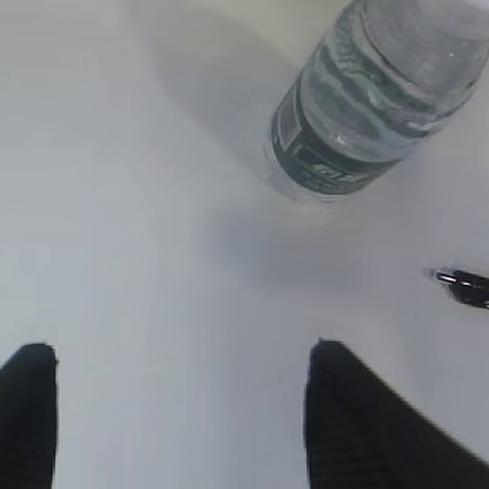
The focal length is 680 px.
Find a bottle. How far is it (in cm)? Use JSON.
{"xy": [397, 65], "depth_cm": 22.8}
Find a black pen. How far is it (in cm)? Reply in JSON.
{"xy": [477, 290], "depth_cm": 34.7}
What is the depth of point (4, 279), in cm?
32.8
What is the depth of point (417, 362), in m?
0.339
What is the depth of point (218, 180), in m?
0.351
